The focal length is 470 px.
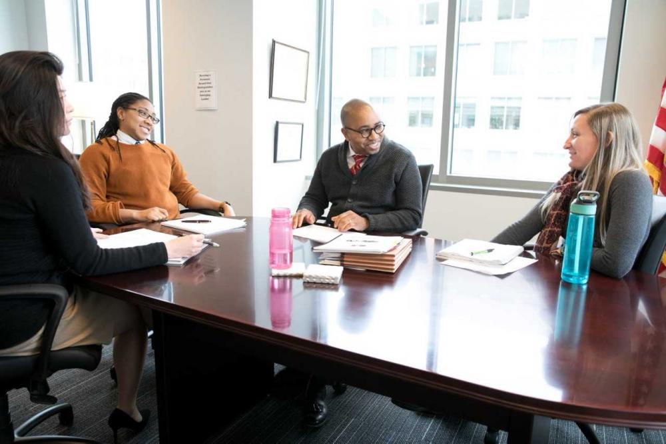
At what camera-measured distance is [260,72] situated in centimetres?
335

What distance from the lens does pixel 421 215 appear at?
2199mm

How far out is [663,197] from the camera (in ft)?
5.28

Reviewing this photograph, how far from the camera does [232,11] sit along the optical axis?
327cm

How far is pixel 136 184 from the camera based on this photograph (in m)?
2.28

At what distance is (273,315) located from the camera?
3.39 feet

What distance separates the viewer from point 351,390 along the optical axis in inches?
78.7

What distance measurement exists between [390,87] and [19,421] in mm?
3188

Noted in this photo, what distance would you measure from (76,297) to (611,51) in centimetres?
318

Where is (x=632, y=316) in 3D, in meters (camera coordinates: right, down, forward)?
(0.66, 0.21, 1.04)

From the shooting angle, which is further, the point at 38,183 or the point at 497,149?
the point at 497,149

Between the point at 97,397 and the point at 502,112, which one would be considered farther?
the point at 502,112

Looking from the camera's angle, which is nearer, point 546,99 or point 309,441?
point 309,441

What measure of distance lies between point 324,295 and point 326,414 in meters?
0.85

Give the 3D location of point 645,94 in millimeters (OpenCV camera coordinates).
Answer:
(1799, -734, 2699)

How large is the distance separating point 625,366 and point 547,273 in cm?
58

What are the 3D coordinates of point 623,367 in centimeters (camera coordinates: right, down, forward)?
(50, 25, 81)

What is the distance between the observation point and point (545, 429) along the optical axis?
85 centimetres

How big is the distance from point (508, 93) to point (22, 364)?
3192 mm

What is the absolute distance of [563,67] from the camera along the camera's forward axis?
3145mm

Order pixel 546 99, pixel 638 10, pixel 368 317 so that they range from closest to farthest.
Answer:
pixel 368 317 < pixel 638 10 < pixel 546 99

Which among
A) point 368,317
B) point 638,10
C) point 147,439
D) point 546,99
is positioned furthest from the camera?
point 546,99

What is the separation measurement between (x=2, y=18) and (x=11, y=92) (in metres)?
3.89
